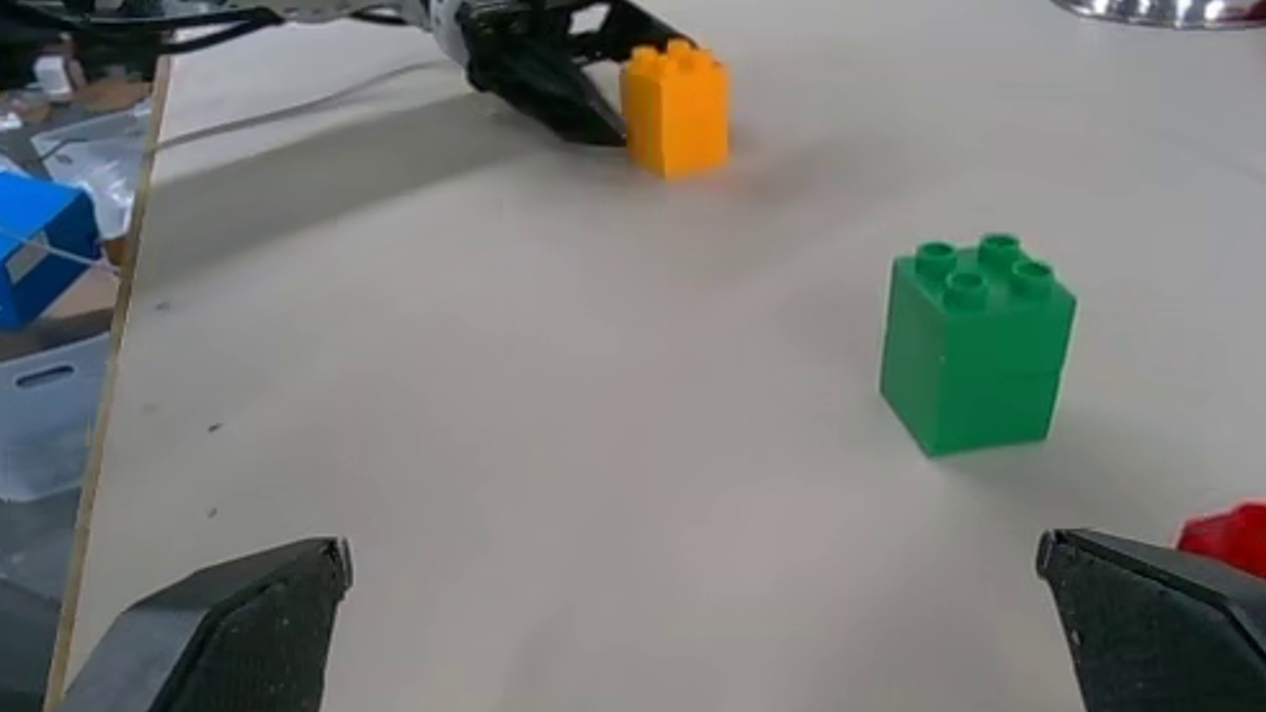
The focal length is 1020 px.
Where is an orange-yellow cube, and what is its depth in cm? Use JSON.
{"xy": [676, 94], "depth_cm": 38.3}
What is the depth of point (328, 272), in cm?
35.5
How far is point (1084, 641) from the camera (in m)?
0.097
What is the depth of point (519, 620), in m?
0.217
